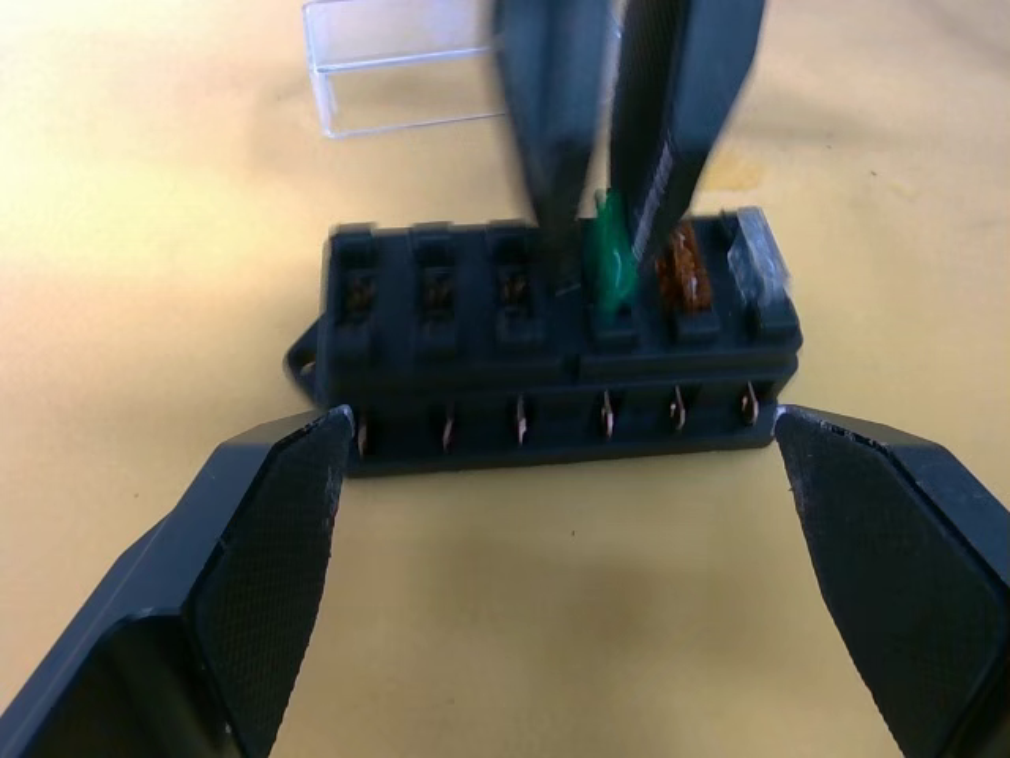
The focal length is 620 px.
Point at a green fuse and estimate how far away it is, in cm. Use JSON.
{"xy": [614, 266], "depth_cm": 11.6}
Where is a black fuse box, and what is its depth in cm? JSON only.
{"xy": [553, 356], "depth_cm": 12.3}
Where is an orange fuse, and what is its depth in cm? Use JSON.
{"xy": [682, 269], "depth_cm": 12.9}
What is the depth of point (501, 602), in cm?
12.6
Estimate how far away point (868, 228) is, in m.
0.186
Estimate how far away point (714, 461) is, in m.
0.147
